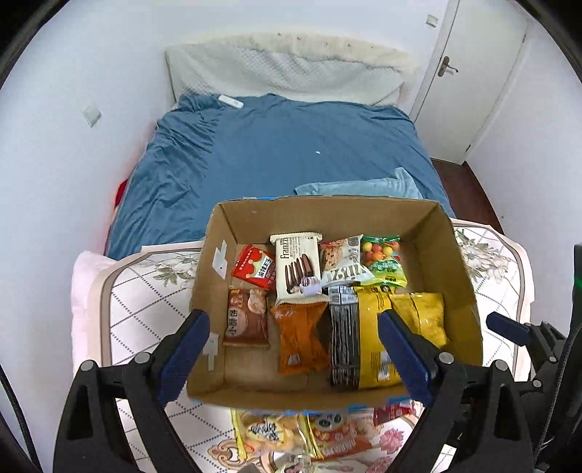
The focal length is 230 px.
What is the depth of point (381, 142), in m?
1.04
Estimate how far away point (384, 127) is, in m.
1.09
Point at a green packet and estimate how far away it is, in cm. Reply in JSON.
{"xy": [381, 257], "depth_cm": 31.8}
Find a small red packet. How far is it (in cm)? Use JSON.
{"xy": [255, 265], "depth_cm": 33.9}
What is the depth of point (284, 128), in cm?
108.7
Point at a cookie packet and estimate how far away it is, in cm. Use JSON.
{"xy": [340, 263], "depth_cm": 31.4}
